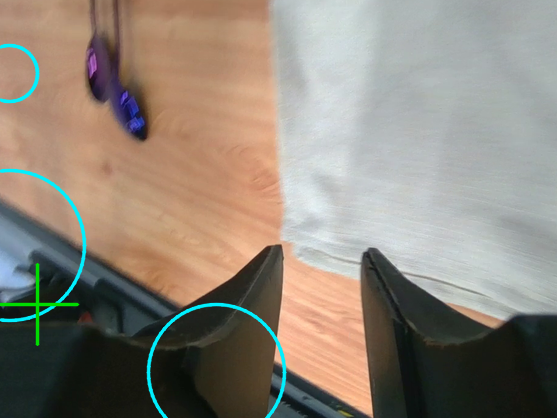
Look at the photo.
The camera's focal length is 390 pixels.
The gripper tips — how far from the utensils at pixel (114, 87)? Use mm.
268
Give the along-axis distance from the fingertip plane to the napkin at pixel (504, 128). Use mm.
68
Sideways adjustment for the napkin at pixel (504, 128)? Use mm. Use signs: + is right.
+89
